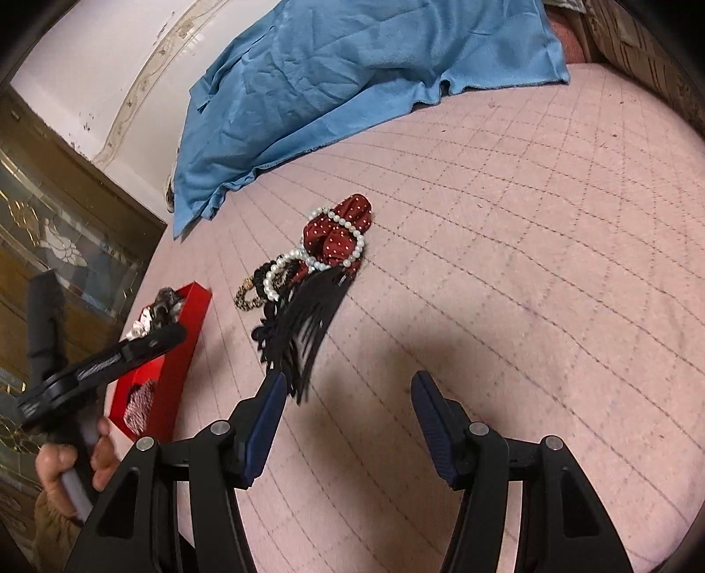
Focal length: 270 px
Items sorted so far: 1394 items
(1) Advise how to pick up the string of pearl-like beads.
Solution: Grip the beads gently and lift slowly so the strand does not snag on the items around it.
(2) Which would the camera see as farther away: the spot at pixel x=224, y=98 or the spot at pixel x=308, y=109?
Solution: the spot at pixel x=224, y=98
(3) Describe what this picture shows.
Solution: A black gripper is held over a pale pink quilted surface with a pile of hair accessories and beaded bands, a red open box to the left and a blue cloth at the back.
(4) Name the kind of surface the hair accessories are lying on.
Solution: A pale pink quilted cover
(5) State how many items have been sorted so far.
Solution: 1394 items
